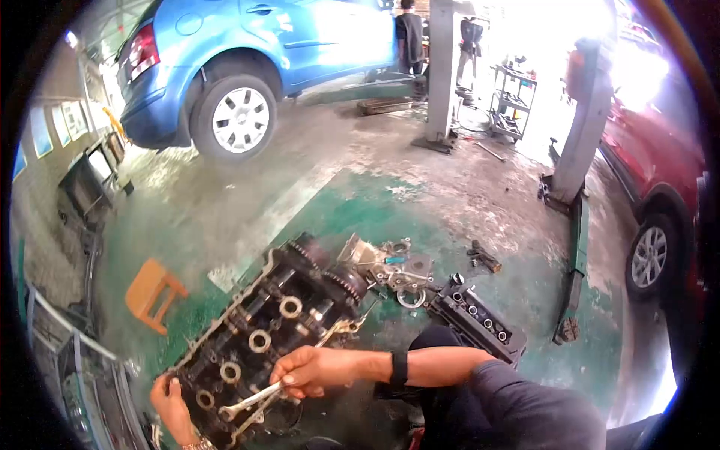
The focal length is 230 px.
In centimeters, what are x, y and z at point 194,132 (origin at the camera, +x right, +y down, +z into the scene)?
(-90.1, -53.3, 92.7)

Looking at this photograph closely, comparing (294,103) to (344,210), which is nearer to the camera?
(344,210)

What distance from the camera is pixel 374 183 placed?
1.46m

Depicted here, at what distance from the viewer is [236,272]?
1.03 meters

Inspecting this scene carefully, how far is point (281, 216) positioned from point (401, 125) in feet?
4.57

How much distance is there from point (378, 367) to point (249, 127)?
131.0 centimetres

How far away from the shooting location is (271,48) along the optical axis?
99.0 cm

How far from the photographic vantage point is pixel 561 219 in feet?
3.83

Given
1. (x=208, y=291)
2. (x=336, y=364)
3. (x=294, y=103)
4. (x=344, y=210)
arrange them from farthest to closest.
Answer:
1. (x=294, y=103)
2. (x=344, y=210)
3. (x=208, y=291)
4. (x=336, y=364)

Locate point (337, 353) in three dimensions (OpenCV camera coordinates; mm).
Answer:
(-32, 174, 290)

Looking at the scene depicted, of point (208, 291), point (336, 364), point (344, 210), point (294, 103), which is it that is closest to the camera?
point (336, 364)

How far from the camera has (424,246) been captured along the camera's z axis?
111.5cm

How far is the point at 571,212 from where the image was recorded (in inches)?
45.91

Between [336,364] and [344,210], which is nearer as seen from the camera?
[336,364]

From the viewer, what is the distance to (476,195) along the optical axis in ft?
4.39

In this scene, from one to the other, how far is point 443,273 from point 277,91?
1.53 metres

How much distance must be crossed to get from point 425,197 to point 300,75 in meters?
1.13

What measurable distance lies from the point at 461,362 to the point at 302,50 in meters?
1.73

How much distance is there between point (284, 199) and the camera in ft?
4.53

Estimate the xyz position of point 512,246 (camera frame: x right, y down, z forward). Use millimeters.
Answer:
(836, 91, 1068)

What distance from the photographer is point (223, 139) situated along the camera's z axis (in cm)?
100.1

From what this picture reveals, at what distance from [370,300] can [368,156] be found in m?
1.16
